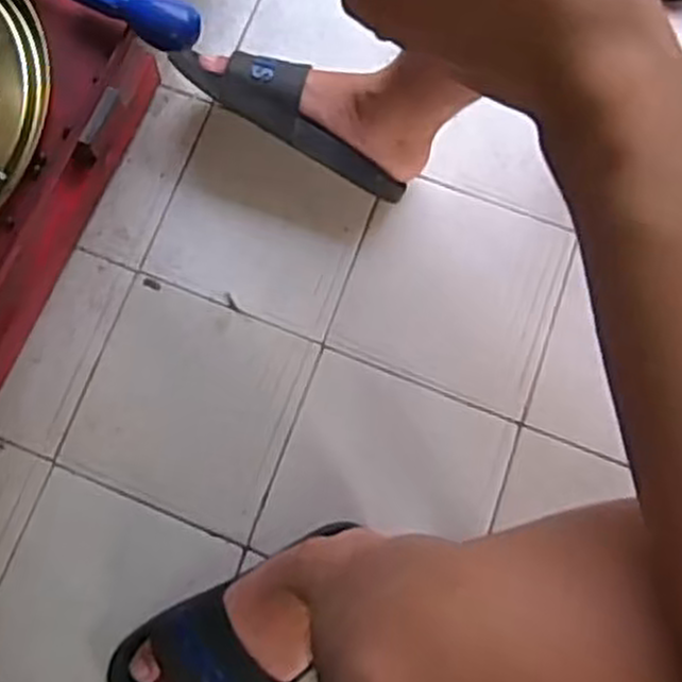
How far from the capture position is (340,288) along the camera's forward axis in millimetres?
853

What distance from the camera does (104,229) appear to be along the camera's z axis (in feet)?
2.761

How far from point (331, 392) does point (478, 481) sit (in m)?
0.153

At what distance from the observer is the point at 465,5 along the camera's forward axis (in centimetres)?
26.3

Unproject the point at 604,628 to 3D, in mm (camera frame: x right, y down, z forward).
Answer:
(78, 85, 291)

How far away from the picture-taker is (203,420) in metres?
0.826

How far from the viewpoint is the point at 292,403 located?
828mm

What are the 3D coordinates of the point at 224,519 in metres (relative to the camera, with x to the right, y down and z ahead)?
(-0.111, 0.161, 0.811)

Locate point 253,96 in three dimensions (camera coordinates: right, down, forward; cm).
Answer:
(-8.3, -23.1, 76.5)

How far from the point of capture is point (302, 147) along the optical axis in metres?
0.787

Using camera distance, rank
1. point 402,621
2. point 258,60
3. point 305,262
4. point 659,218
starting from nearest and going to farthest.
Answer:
point 659,218
point 402,621
point 258,60
point 305,262

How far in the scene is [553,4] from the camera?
25.3 cm

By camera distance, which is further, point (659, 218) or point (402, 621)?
point (402, 621)

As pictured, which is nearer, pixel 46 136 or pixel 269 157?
pixel 46 136

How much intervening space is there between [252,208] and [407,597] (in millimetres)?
602

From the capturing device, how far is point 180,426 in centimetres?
82.4

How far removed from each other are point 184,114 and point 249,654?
517 mm

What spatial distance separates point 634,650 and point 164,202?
0.665 m

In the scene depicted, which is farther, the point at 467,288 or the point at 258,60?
the point at 467,288

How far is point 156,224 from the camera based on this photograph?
2.766 ft

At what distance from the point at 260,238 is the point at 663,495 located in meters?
0.624

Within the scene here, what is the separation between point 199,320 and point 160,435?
0.380ft

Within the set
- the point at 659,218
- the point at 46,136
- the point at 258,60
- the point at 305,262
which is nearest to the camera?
the point at 659,218
